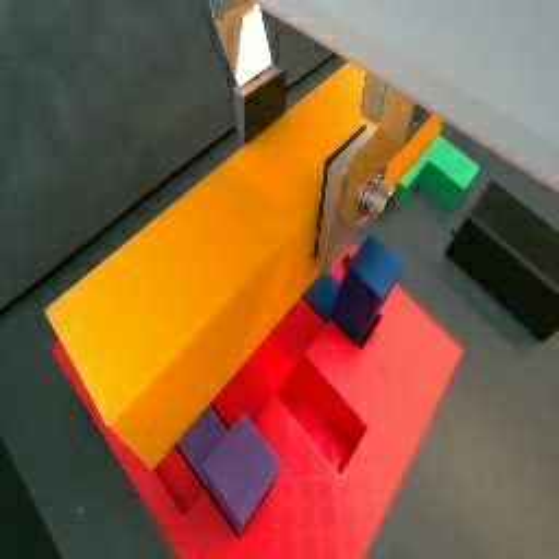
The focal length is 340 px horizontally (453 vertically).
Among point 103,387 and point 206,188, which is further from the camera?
point 206,188

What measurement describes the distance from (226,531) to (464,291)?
0.312m

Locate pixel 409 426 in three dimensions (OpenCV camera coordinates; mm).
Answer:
(101, 81, 253)

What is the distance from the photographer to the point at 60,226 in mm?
331

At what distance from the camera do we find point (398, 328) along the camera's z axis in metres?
0.286

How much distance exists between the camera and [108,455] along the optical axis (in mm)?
272

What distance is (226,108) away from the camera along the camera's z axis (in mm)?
429

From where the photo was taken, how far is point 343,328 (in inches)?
11.03

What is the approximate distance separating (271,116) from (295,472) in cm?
17.5

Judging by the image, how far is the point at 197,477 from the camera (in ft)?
0.768

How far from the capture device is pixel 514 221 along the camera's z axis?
0.398 m

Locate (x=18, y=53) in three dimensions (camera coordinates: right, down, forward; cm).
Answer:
(-22.6, -15.2, 30.1)

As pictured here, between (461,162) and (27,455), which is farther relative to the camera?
(461,162)

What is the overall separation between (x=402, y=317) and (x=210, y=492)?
0.184 metres

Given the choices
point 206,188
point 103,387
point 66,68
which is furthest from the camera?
point 66,68

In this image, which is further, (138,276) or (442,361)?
(442,361)

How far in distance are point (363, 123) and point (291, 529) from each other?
0.610 feet

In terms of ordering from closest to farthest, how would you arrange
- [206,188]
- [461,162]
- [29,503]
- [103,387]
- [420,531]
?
[103,387] < [206,188] < [29,503] < [420,531] < [461,162]

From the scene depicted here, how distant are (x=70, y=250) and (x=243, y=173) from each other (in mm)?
285

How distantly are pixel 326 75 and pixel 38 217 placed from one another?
41.3 cm

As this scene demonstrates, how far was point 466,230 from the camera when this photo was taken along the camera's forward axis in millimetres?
365

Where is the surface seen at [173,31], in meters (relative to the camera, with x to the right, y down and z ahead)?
(-0.112, -0.211, 0.382)

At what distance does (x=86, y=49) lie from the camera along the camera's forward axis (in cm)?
33.2
